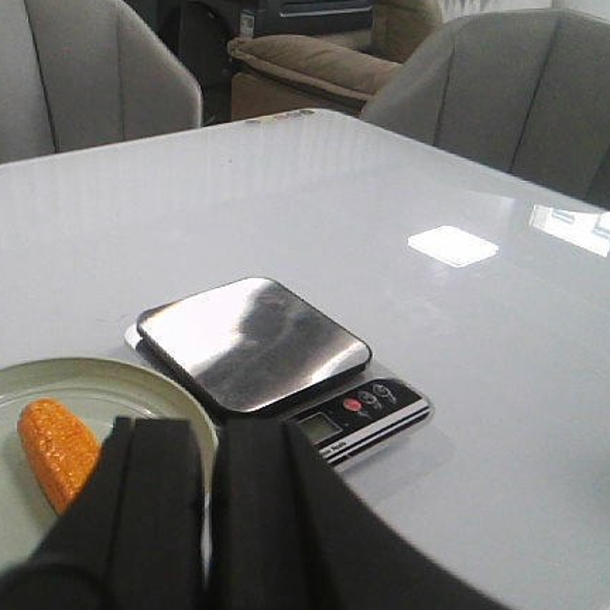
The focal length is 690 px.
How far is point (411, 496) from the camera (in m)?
0.439
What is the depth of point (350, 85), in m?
1.712
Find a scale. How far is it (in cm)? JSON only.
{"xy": [244, 343], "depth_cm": 50.5}
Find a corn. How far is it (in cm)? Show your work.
Pixel: (60, 445)
Edge pixels: (34, 469), (80, 422)
Apparent size = √((80 - 34)² + (469 - 422)²) = 66 px
True size ≈ 3.7 cm
Distance = focal length · true size / apparent size = 690 · 3.7 / 66 = 38.7 cm
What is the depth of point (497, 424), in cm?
50.1
